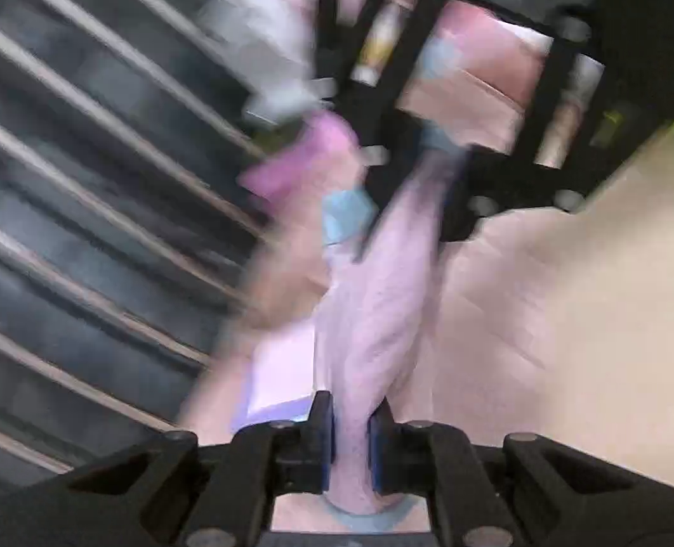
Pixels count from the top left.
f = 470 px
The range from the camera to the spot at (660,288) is 34 centimetres.
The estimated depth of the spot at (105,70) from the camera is 75 centimetres.
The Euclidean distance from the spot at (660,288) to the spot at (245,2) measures 76 centimetres.
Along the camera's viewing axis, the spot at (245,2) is 73 centimetres out.
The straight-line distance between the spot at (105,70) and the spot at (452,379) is 78 centimetres.
